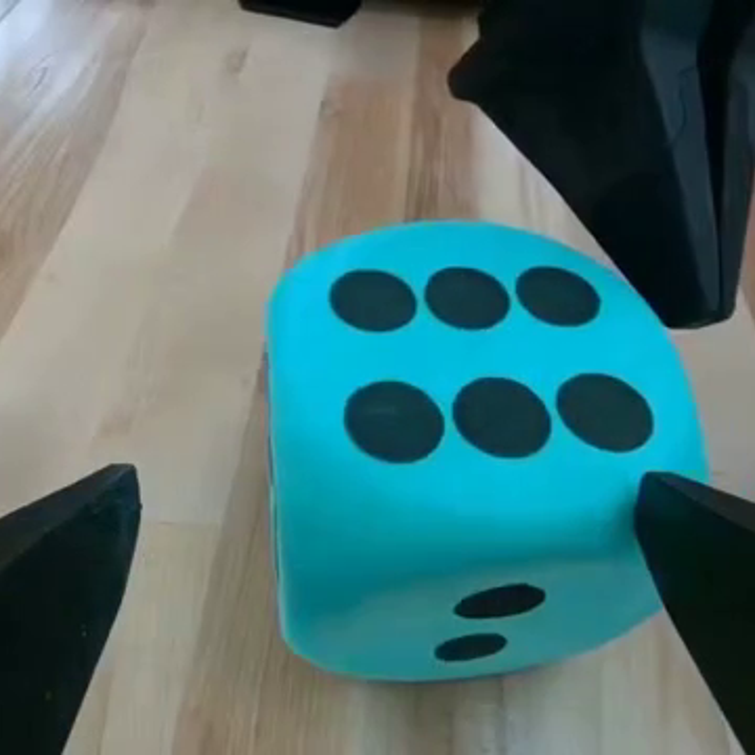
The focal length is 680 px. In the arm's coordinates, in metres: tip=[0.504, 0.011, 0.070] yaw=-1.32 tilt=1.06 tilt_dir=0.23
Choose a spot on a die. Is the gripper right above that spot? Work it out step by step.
Die: at (485, 451)
Going straight down, the gripper lands at: (394, 496)
Error right in the picture ≈ 0.015 m
Error up in the picture ≈ 0.005 m
Picture right, in the arm's axes = (cos(yaw), sin(yaw)) = (cos(-1.32), sin(-1.32)) = (0.248, -0.969)
Picture up, in the arm's axes = (-sin(yaw), cos(yaw)) = (0.969, 0.248)
Move = error right × picture right + error up × picture up = 0.015 × (0.248, -0.969) + 0.005 × (0.969, 0.248) = (0.009, -0.013) m
New position = tip + move = (0.504, 0.011) + (0.009, -0.013) = (0.513, -0.002) m
Distance to move = √(0.009² + (-0.013)²) = 0.016 m
Lined up (within 0.02 m)? 0.016 < 0.02, so yes
